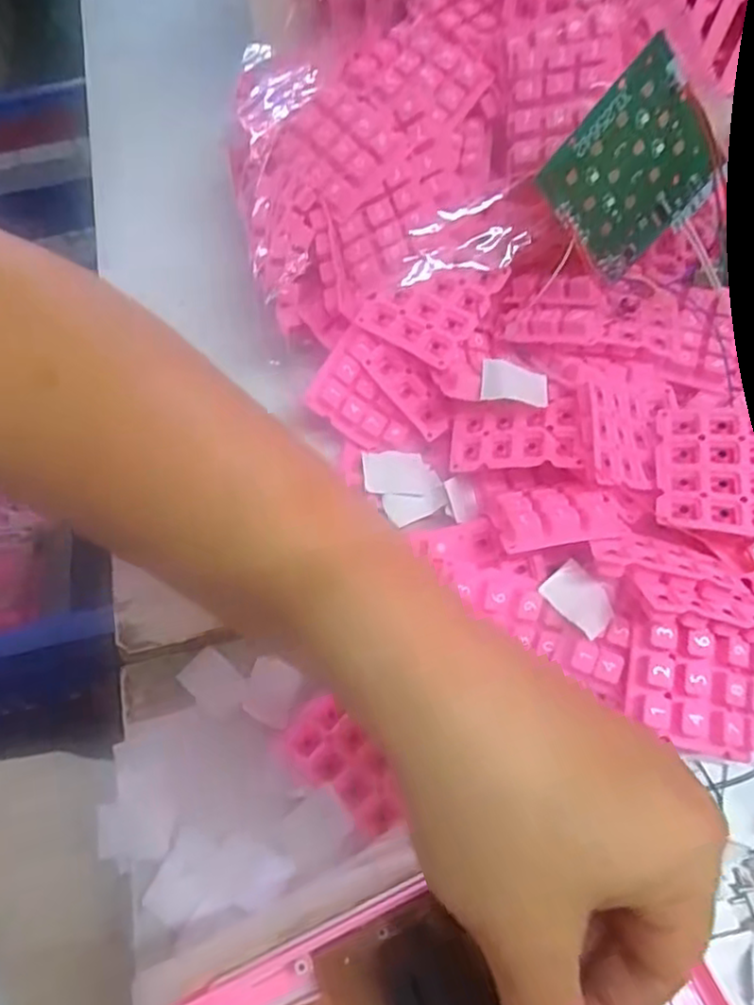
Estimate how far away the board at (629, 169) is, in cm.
29.5
